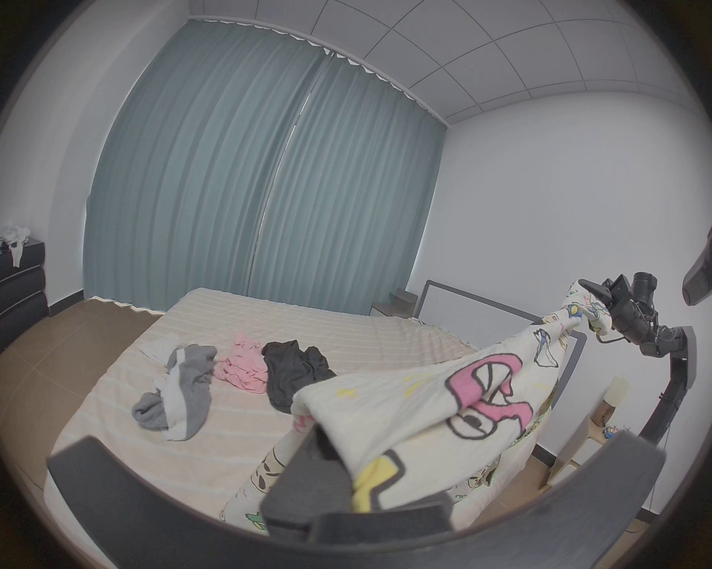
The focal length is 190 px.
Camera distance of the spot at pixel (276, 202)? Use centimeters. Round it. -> 143 centimeters
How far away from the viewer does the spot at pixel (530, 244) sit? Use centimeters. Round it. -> 110 centimeters
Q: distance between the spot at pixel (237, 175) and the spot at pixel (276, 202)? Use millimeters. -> 394 millimeters
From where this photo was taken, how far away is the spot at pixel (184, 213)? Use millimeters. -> 1132 millimeters
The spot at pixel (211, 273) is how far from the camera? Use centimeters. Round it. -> 134 centimeters
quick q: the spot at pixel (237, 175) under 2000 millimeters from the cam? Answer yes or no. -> yes
